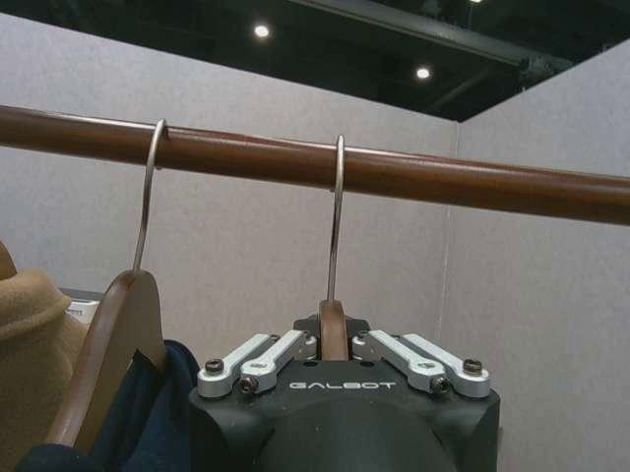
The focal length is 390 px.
Operator: Depth estimate for the point at (196,299), please. Answer in a sentence.
Robot: Looking through the camera, the point at (196,299) is about 0.796 metres away.
Operator: How much distance separates the camera from the point at (252,99)? Answer in a sentence.
Robot: Seen from the camera, the point at (252,99) lies at a depth of 0.805 metres.
Operator: how far away is the point at (221,334) from the camera in this shot
Answer in a sentence.
Robot: In camera coordinates, the point at (221,334) has a depth of 0.803 metres.
Operator: Need the closer of the point at (432,258) and the point at (185,238) to the camera. Answer in a sentence.
Robot: Of the point at (432,258) and the point at (185,238), the shallower in depth is the point at (185,238).
Operator: What's the depth of the point at (264,119) in this frame? Answer in a sentence.
Robot: Along the camera's viewing axis, the point at (264,119) is 0.821 metres out.
Operator: Compute the depth of the point at (174,77) in camera coordinates. Answer in a sentence.
Robot: Relative to the camera, the point at (174,77) sits at a depth of 0.772 metres.
